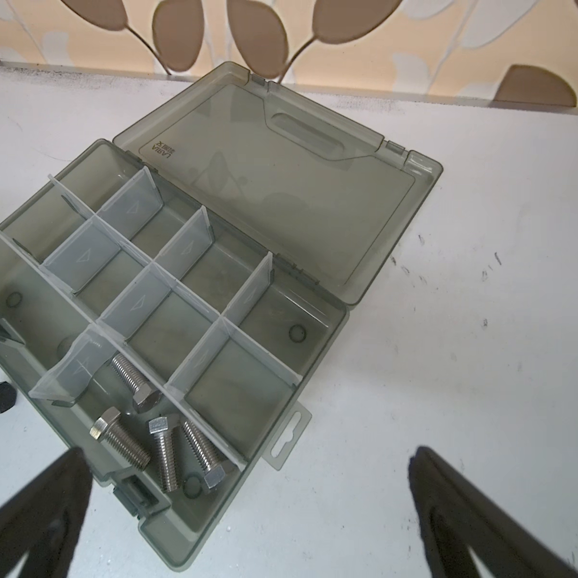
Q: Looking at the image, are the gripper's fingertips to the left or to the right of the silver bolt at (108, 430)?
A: right
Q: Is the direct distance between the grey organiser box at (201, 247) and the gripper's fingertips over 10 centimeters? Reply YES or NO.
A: YES
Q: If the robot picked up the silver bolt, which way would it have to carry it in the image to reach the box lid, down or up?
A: up
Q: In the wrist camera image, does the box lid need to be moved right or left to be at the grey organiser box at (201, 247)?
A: left
